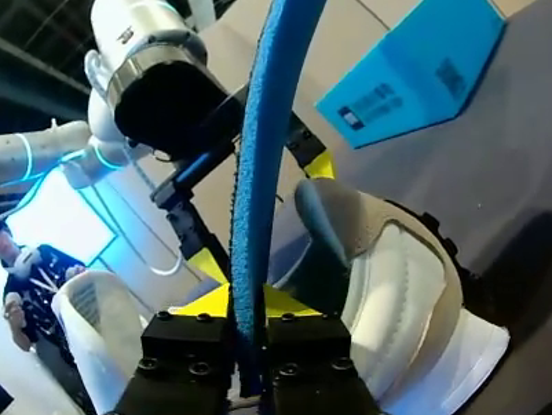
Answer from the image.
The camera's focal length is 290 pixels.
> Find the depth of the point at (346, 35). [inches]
It's roughly 67.3 in from the lens.
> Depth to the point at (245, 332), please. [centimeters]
About 9.7 cm.
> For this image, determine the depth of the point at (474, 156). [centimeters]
Estimated at 23.2 cm.
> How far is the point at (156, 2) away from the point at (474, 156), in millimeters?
Just about 359 mm.
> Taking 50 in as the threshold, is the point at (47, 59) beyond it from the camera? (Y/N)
Y.
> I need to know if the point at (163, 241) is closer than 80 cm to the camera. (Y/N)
N.
